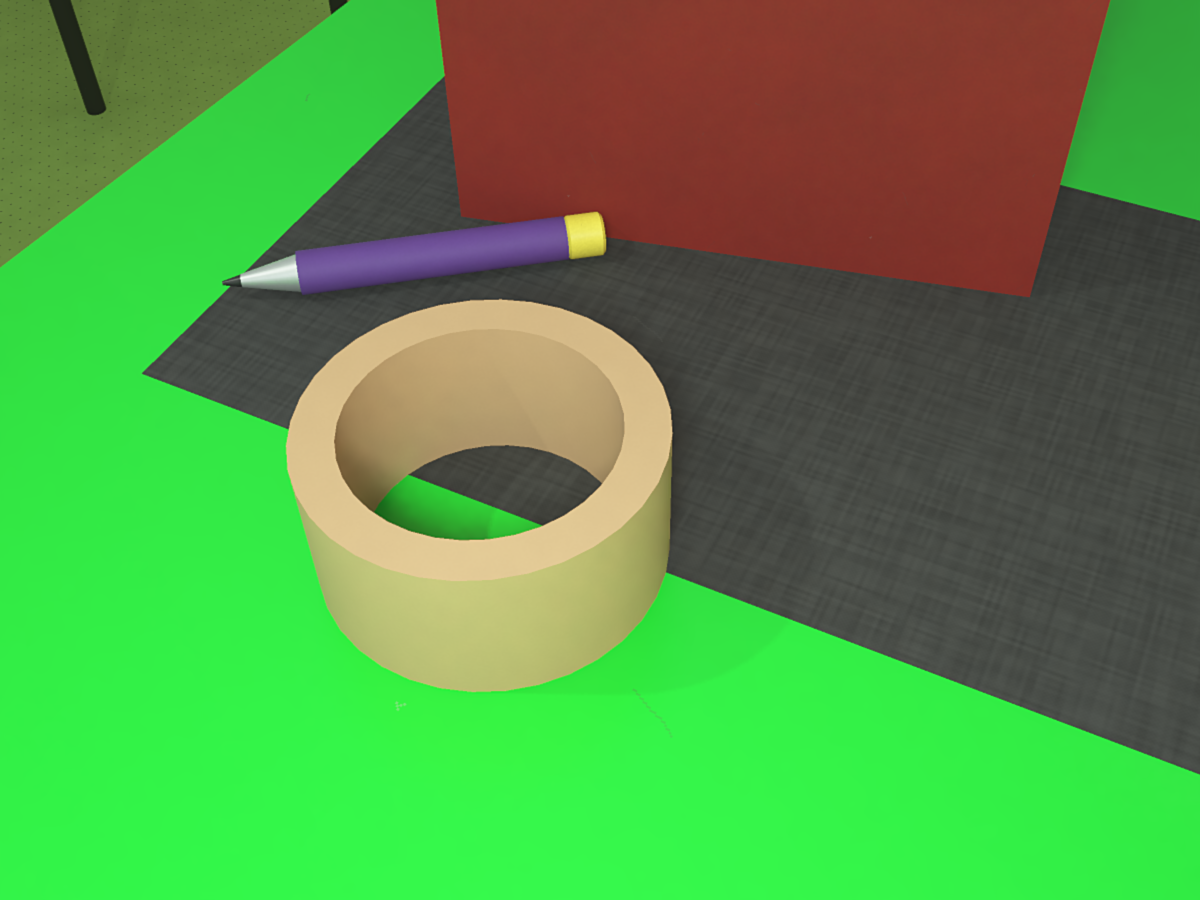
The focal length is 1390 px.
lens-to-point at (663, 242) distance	19.2in
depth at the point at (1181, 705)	14.1in
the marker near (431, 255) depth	18.4in
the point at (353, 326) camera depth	18.2in
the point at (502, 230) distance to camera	18.6in
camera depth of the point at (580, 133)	18.2in
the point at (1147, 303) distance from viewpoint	18.2in
